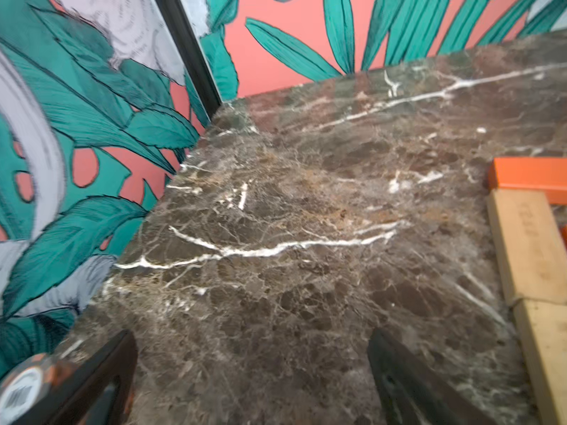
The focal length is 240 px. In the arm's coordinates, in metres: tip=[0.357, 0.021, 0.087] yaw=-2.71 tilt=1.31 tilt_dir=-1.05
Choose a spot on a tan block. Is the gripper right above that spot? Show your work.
Tan block: at (533, 231)
Where the gripper would land: (289, 388)
Offset right in the picture ≈ 0.158 m
Offset up in the picture ≈ 0.058 m
Picture right, in the arm's axes = (cos(yaw), sin(yaw)) = (cos(-2.71), sin(-2.71)) = (-0.908, -0.418)
Picture up, in the arm's axes = (-sin(yaw), cos(yaw)) = (0.418, -0.908)
Move = offset right * picture right + offset up * picture up = 0.158 * (-0.908, -0.418) + 0.058 * (0.418, -0.908) = (-0.119, -0.119) m
New position = tip + move = (0.357, 0.021) + (-0.119, -0.119) = (0.238, -0.098) m
Length of the move = sqrt((-0.119)^2 + (-0.119)^2) = 0.168 m
Lined up (within 0.02 m)? 0.168 >= 0.02, so no
